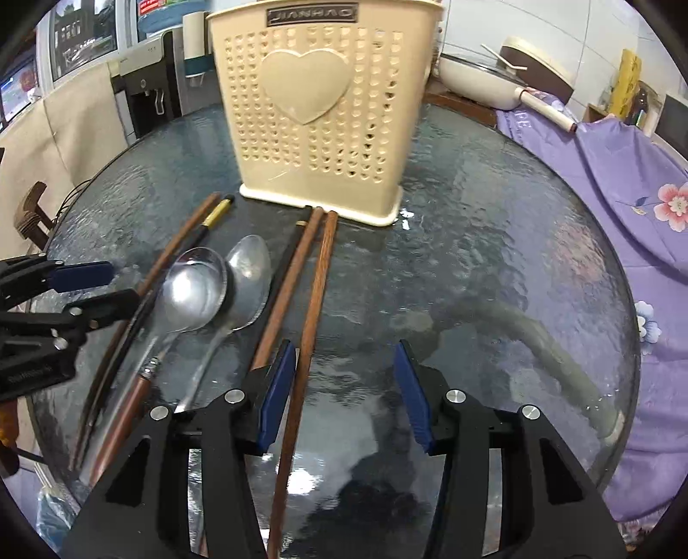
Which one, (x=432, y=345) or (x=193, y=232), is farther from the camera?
(x=193, y=232)

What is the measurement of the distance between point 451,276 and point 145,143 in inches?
19.51

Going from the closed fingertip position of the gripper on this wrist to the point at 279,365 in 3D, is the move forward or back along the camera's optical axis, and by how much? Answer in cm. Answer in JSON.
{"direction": "back", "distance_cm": 3.5}

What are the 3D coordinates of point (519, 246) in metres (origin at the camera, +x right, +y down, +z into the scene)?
(0.157, -0.028, 0.197)

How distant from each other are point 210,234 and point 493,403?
0.720ft

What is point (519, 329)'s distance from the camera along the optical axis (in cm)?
14.6

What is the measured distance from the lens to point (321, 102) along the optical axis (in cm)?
12.9

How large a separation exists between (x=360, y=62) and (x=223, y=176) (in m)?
0.183

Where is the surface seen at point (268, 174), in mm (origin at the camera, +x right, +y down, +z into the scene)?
(-58, -79, 187)

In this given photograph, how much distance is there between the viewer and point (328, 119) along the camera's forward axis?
5.51 inches

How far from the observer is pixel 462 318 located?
15.0 centimetres

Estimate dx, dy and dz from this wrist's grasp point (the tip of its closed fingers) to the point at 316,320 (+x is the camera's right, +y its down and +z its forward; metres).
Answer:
(-0.016, -0.013, 0.014)

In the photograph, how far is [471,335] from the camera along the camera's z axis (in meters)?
0.143

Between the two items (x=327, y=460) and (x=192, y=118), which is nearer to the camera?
(x=327, y=460)

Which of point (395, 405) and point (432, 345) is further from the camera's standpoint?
point (432, 345)

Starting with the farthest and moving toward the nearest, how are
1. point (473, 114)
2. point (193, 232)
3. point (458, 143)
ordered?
point (473, 114)
point (458, 143)
point (193, 232)

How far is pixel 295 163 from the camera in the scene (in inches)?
6.83

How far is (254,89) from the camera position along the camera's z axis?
0.130 m

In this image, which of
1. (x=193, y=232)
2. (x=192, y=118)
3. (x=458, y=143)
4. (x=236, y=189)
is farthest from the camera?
(x=192, y=118)

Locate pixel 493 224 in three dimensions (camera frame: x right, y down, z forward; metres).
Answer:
(0.138, -0.049, 0.211)

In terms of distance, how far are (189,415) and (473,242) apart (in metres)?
0.211

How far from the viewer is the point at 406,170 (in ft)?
0.831

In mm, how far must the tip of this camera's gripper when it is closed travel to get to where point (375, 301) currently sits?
38

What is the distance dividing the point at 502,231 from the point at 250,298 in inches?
8.34

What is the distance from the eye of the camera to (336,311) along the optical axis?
0.489 feet

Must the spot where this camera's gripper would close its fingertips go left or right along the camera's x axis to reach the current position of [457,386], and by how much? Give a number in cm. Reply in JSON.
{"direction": "right", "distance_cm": 6.0}

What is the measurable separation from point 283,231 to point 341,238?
42 mm
